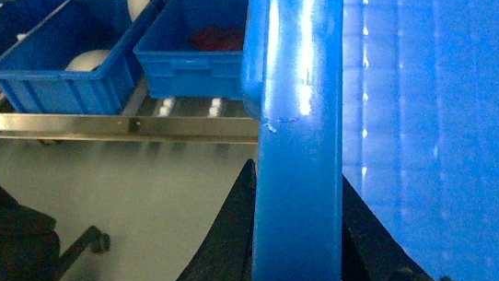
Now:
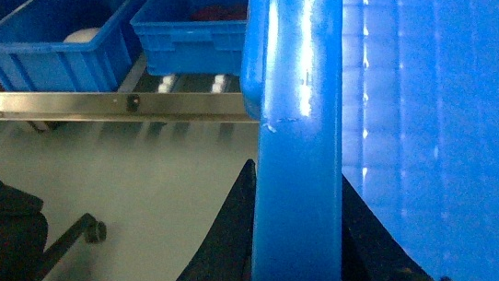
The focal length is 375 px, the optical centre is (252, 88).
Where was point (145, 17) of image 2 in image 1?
[147, 45]
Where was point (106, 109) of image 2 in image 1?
[111, 130]
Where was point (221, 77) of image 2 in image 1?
[218, 101]
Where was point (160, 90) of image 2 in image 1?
[161, 113]
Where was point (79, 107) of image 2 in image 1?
[86, 128]
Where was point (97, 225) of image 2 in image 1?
[101, 236]
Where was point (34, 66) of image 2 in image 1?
[44, 92]
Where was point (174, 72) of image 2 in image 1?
[174, 95]
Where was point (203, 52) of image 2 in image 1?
[201, 78]
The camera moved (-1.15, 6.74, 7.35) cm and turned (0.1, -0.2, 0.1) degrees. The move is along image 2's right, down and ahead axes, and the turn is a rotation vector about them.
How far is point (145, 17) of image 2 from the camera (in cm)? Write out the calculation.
Match in image 1: (147, 45)
Lens distortion: small
Without the rotation = (147, 45) rotated by (-0.1, 0.2, -0.1) degrees = (148, 46)
Parallax in y = 46 - 17 = 29 px
Pixels from centre = 46 - 88 = -42 px
Depth = (focal length * move down - pixels from centre * move ahead) / parallax = (375 * 6.74 - (-42) * 7.35) / 29 = (2527.5 - (-308.7)) / 29 = 2836.2 / 29 = 97.8 cm
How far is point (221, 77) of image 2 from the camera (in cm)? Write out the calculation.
Match in image 1: (218, 101)
Lens distortion: small
Without the rotation = (218, 101) rotated by (-0.1, 0.2, -0.1) degrees = (219, 102)
Parallax in y = 102 - 77 = 25 px
Pixels from centre = 102 - 88 = 14 px
Depth = (focal length * move down - pixels from centre * move ahead) / parallax = (375 * 6.74 - 14 * 7.35) / 25 = (2527.5 - 102.9) / 25 = 2424.6 / 25 = 97.0 cm
